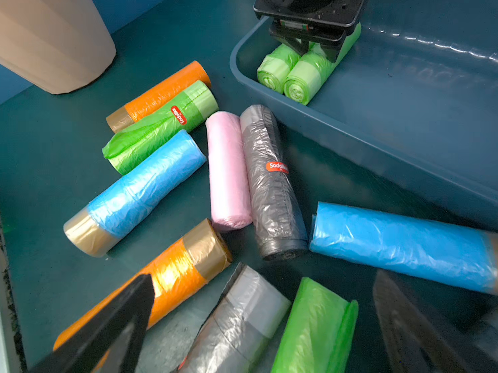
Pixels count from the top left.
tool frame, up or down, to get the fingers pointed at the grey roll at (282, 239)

down

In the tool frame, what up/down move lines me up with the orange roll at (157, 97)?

2.3 centimeters up

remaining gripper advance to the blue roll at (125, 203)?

about 13.5 centimeters

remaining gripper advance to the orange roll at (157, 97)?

about 26.3 centimeters

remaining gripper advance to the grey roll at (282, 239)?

about 8.2 centimeters

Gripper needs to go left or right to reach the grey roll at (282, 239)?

right

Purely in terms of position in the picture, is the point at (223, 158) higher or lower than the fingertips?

higher

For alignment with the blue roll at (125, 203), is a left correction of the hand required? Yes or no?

yes

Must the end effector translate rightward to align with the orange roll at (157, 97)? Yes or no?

no

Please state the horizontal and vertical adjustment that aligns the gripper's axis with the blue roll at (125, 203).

14.3 centimeters left / 5.5 centimeters down

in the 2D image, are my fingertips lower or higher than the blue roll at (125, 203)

lower

